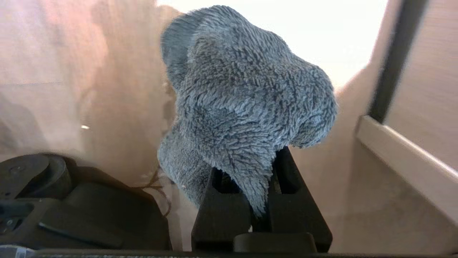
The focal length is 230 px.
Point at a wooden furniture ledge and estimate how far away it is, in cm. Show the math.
Location: (400, 154)
Edge pixels: (403, 179), (427, 151)
Size in the image = √((427 - 403)² + (179 - 151)²) = 37 px
True size ≈ 6.4 cm
Distance from the camera = focal length · true size / size in the image = 230 · 6.4 / 37 = 39.8 cm
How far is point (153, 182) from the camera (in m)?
0.55
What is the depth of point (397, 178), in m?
0.63
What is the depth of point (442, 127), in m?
0.35
